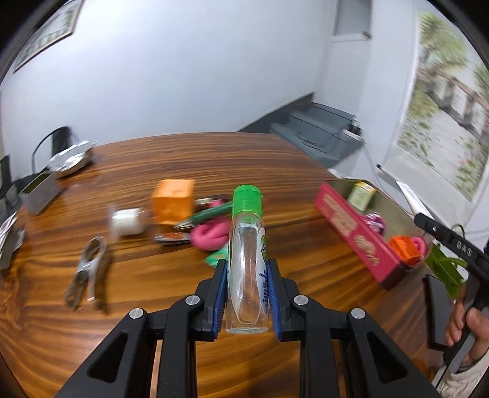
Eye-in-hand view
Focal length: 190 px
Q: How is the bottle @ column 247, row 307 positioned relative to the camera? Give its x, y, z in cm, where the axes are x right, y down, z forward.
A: (0.0, 4.8, 9.1)
